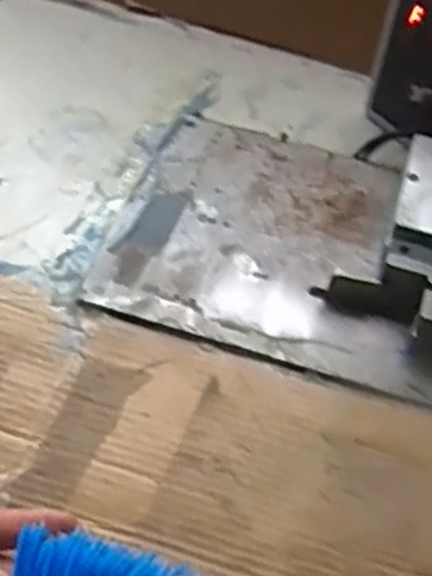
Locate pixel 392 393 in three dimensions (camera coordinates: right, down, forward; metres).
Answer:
(0.120, 0.072, 0.519)

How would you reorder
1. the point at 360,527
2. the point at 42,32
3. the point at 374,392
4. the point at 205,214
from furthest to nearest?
the point at 42,32 > the point at 205,214 > the point at 374,392 > the point at 360,527

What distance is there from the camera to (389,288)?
1.795ft

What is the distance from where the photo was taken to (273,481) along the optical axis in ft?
1.56

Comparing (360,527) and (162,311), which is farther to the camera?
(162,311)

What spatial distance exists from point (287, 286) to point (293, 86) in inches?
10.83

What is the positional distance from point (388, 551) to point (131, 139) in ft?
1.35

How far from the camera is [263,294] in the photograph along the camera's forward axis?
0.56m

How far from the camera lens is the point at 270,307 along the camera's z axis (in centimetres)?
55.6

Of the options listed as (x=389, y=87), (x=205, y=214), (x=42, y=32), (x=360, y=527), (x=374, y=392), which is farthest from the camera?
(x=42, y=32)

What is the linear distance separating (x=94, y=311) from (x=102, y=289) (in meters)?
0.02

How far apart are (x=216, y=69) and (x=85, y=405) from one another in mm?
415

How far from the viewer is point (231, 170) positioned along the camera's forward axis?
2.145 ft

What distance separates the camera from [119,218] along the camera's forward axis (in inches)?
24.26

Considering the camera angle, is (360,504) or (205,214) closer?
(360,504)

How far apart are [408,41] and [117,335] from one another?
352 millimetres

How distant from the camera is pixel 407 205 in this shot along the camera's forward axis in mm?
578

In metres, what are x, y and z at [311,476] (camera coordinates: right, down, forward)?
(0.060, 0.118, 0.478)

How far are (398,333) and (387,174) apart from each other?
0.561ft

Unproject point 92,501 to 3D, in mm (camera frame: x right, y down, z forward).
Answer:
(-74, 127, 459)

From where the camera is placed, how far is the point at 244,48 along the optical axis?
816 mm

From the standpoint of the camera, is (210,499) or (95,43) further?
(95,43)

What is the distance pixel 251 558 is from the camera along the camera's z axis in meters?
0.44
